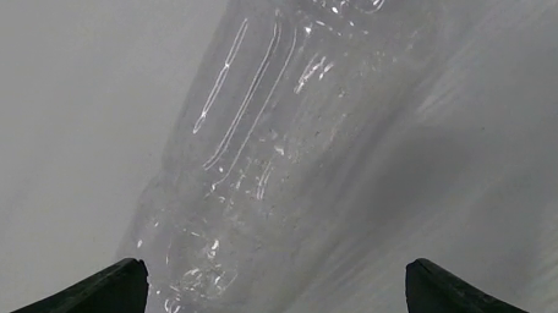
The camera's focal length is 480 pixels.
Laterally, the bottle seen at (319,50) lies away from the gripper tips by 1.7 centimeters right.
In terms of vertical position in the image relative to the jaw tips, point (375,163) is further up.
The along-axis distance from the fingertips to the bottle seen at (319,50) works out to 8.4 centimeters.
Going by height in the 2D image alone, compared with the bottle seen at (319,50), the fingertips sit lower.
